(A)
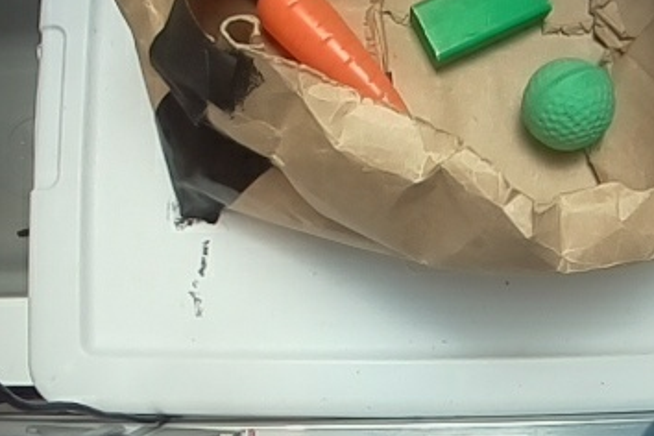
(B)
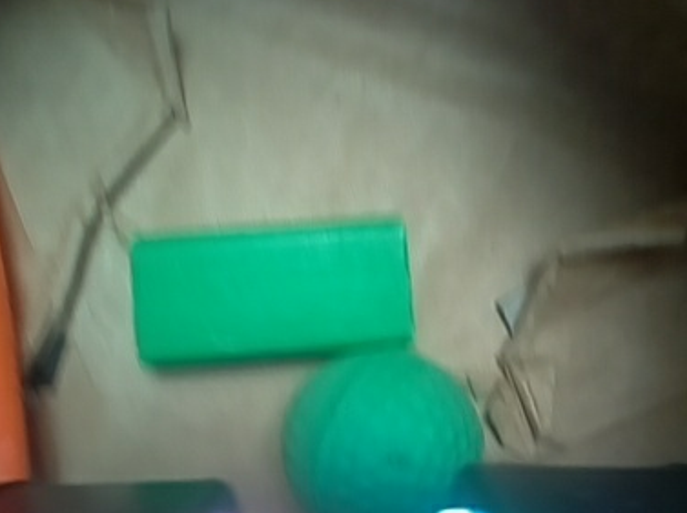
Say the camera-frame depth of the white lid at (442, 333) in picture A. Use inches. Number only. 11.1
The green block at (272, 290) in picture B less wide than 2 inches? yes
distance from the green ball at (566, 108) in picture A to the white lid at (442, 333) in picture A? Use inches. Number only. 4.5
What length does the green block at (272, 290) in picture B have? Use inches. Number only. 2.4
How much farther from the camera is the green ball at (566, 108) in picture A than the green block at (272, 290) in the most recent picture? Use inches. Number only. 4.9
